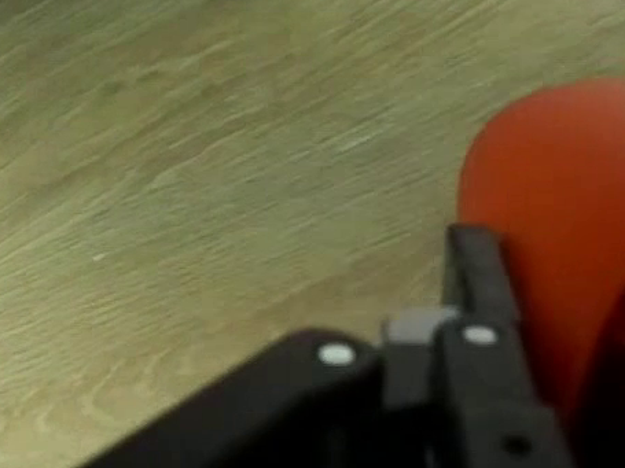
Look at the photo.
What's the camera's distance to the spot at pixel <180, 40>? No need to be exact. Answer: 14 in
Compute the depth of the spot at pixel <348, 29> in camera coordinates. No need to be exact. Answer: 13 in
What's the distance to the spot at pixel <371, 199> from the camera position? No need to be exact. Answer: 14 in
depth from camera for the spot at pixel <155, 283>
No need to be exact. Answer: 16 in
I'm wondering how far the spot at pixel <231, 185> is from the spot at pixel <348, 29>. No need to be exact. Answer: 3 in
